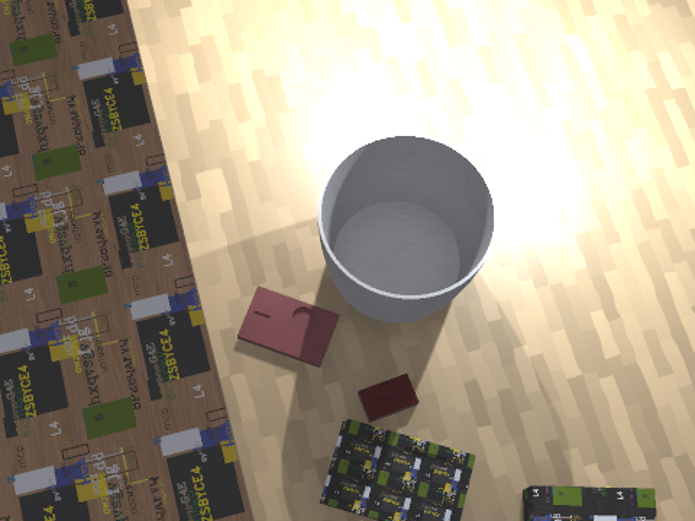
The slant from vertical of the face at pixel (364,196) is 10 deg.
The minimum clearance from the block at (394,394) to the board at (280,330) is 6 centimetres.
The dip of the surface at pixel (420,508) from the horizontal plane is 0 deg.
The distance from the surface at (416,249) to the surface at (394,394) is 22 centimetres.
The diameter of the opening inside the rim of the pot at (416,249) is 22 centimetres.
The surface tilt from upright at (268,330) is 90 deg.
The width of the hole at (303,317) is 3 centimetres.
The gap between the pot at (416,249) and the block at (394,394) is 7 centimetres.
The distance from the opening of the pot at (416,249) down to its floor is 16 centimetres.
